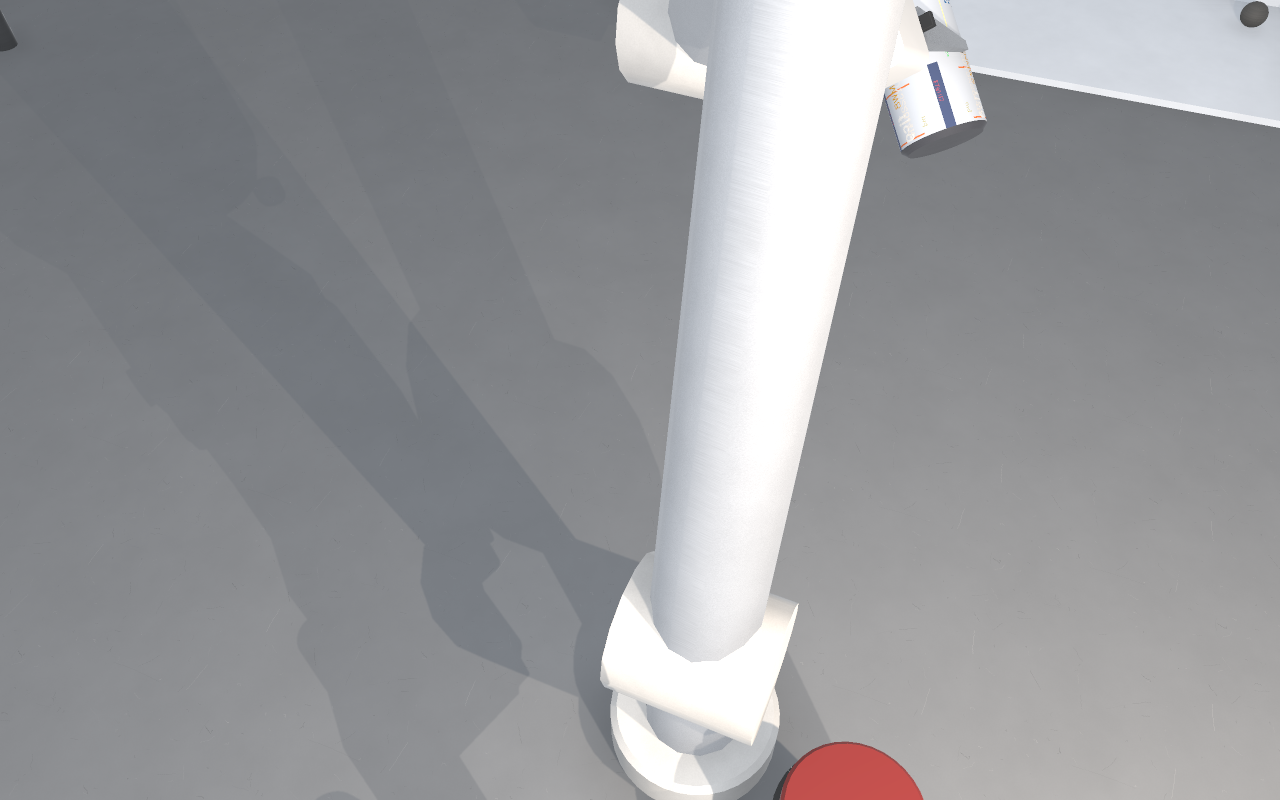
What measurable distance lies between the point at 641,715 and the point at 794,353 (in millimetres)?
324

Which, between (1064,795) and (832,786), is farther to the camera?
(1064,795)

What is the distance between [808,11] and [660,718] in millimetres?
422

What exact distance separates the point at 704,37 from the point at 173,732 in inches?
21.69

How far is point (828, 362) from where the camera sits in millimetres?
871

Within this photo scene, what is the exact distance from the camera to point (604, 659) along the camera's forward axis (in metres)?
0.54

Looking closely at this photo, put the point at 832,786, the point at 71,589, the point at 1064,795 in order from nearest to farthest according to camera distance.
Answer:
the point at 832,786, the point at 1064,795, the point at 71,589

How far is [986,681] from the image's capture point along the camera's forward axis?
26.57 inches

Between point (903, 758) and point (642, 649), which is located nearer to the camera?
point (642, 649)

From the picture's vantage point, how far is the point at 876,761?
52.3cm

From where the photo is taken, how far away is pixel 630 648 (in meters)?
0.53

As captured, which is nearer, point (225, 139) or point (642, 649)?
point (642, 649)

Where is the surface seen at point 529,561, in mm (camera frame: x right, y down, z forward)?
(-83, 121, 739)

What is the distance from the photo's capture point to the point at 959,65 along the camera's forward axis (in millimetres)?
734

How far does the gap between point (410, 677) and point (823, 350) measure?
0.42 metres

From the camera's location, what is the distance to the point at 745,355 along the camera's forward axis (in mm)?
390

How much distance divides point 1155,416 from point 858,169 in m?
0.60

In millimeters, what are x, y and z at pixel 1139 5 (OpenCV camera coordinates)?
(643, -508, 1270)

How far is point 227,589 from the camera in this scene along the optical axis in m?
0.72

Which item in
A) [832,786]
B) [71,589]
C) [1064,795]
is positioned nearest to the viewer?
[832,786]

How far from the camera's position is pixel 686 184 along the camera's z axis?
104.0 cm

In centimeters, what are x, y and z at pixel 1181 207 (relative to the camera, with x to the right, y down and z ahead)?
(55.5, -19.7, 101.2)

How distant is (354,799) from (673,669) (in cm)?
24.6
